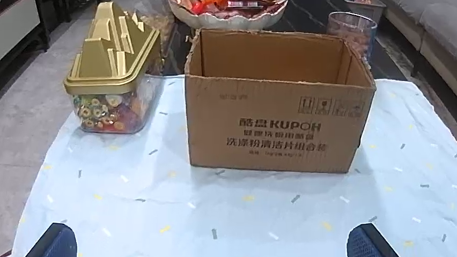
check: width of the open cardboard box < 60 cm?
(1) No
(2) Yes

2

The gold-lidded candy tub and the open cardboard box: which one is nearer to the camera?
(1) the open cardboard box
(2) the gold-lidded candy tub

1

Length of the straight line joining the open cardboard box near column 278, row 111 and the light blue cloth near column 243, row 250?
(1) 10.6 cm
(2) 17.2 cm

2

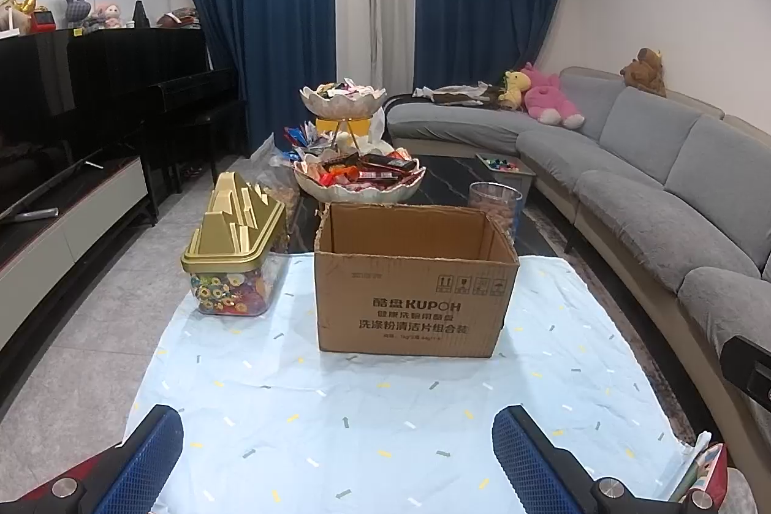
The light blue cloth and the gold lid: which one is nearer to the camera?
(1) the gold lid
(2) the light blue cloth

2

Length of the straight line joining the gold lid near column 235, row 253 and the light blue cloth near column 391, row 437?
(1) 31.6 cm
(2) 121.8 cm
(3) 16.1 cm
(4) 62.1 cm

1

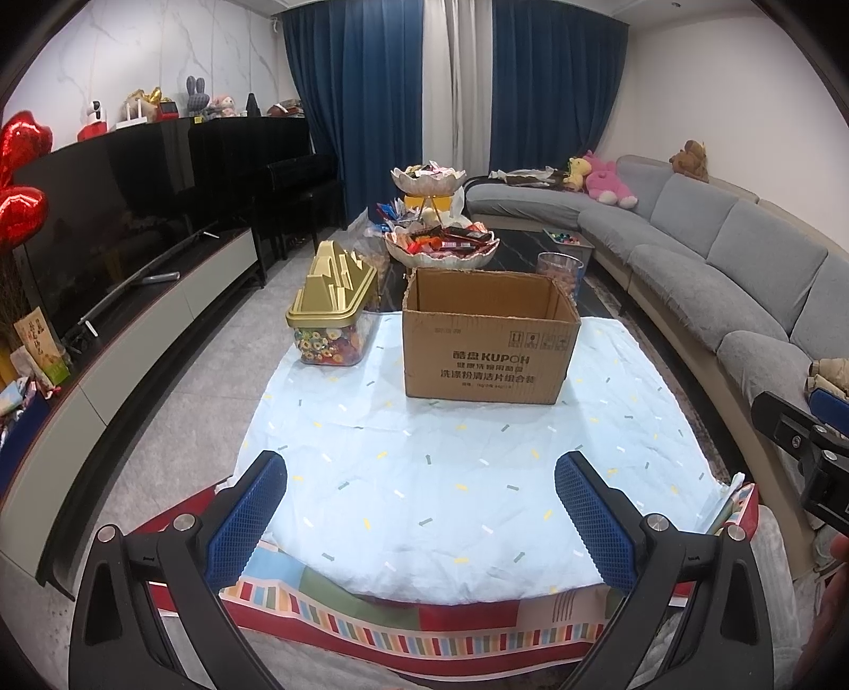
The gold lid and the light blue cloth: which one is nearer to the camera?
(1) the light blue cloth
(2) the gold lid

1

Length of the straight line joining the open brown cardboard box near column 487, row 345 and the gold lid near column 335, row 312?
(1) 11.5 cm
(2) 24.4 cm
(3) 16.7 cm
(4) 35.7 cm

2

